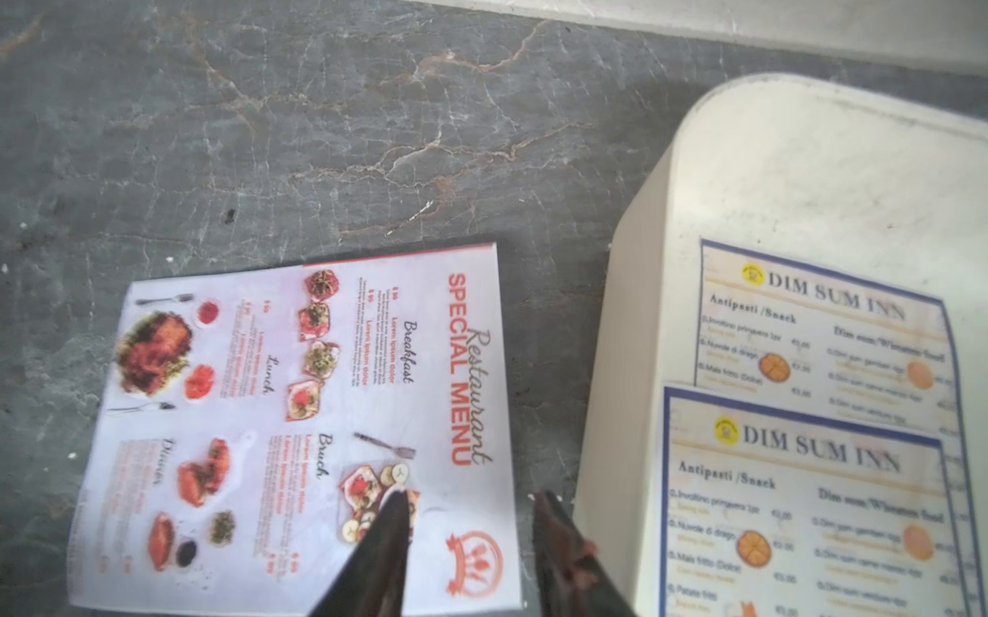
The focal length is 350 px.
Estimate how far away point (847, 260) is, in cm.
19.2
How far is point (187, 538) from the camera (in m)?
0.155
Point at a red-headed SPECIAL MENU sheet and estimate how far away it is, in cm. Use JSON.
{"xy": [306, 388], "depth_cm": 17.3}
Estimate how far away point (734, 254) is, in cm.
19.7
